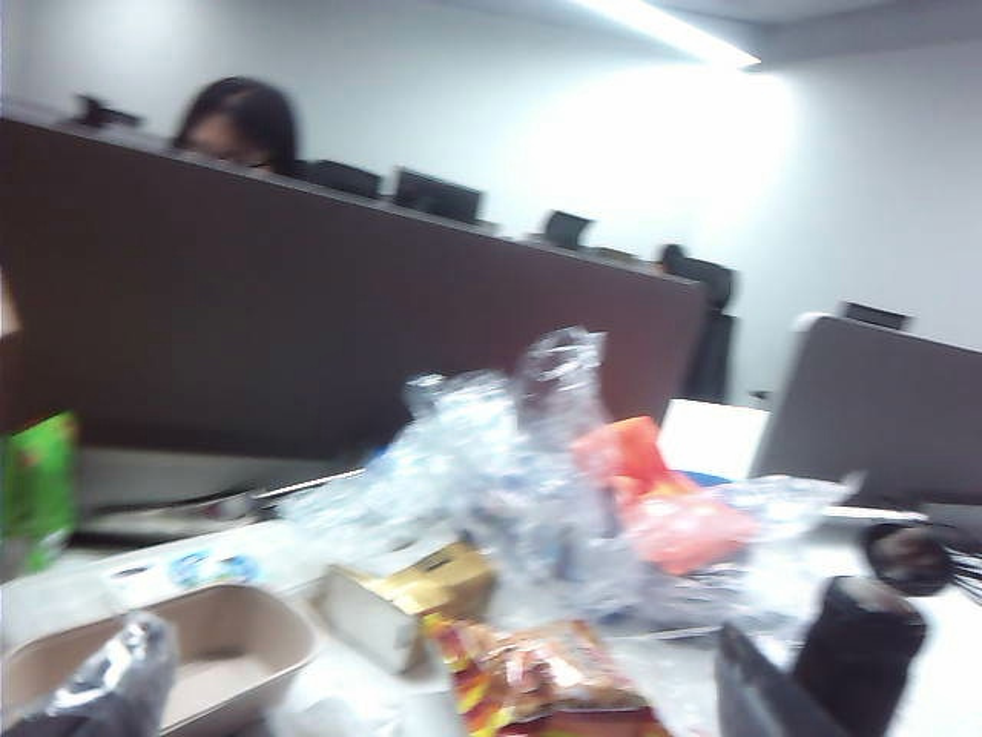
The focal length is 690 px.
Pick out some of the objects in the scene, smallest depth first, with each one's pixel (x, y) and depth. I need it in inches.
1. black round object: [912, 561]; 17.4 in
2. red snack bag: [557, 677]; 19.6 in
3. beige plastic tray: [241, 647]; 20.6 in
4. green snack bag: [37, 508]; 20.8 in
5. gold cardboard box: [379, 616]; 22.3 in
6. clear plastic bag: [528, 465]; 25.2 in
7. red snack bag: [669, 524]; 25.2 in
8. computer monitor: [901, 410]; 47.0 in
9. black office chair: [706, 380]; 124.3 in
10. black office chair: [339, 177]; 126.5 in
11. black office chair: [562, 229]; 132.5 in

